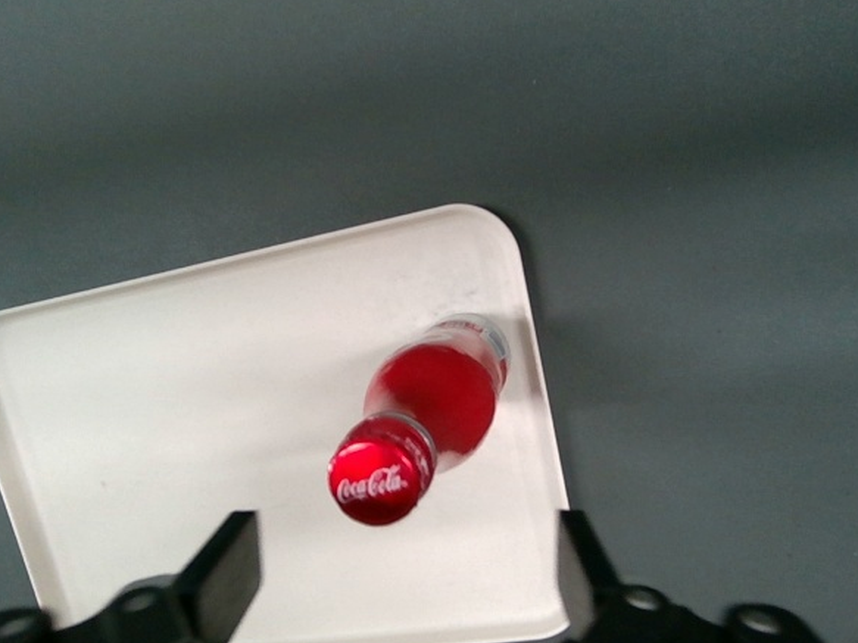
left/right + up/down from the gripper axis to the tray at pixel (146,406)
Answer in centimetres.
17.9 left; 2.1 down

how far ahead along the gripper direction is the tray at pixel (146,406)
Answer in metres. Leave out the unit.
0.208

